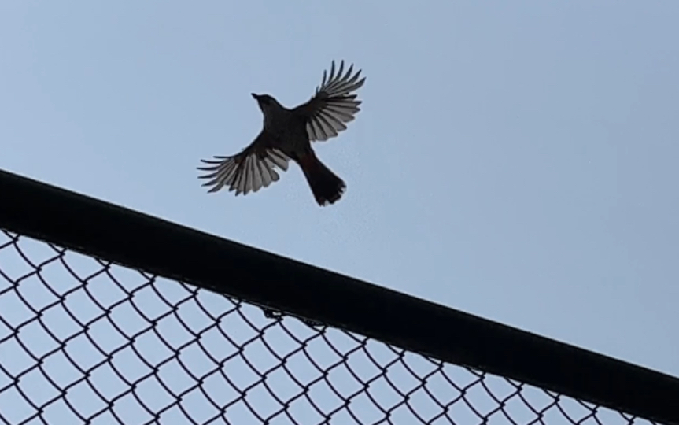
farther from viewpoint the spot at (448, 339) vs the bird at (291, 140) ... bird at (291, 140)
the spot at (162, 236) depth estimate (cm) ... 116
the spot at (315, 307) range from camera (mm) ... 1173
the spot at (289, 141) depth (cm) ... 223
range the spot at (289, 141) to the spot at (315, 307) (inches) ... 42
